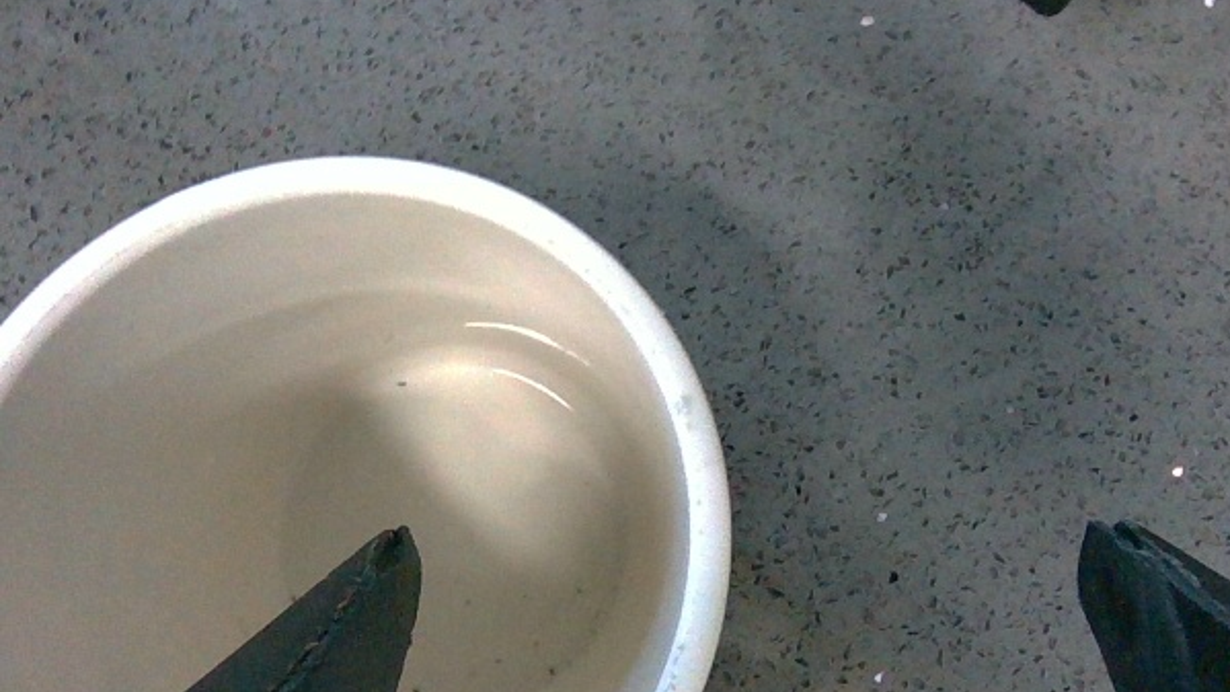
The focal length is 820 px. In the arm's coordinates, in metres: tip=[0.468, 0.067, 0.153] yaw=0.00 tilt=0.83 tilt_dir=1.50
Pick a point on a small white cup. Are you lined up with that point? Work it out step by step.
Small white cup: at (208, 432)
Going straight down, the gripper lands at: (722, 544)
Gap right in the picture ≈ -0.083 m
Gap up in the picture ≈ 0.020 m
Picture right, in the arm's axes = (cos(yaw), sin(yaw)) = (cos(0.00), sin(0.00)) = (1.000, 0.000)
Picture up, in the arm's axes = (-sin(yaw), cos(yaw)) = (0.000, 1.000)
Move = gap right × picture right + gap up × picture up = -0.083 × (1.000, 0.000) + 0.020 × (0.000, 1.000) = (-0.083, 0.020) m
New position = tip + move = (0.468, 0.067) + (-0.083, 0.020) = (0.385, 0.087) m
Length of the move = √((-0.083)² + 0.020²) = 0.085 m
Lined up (within 0.02 m)? 0.085 ≥ 0.02, so no
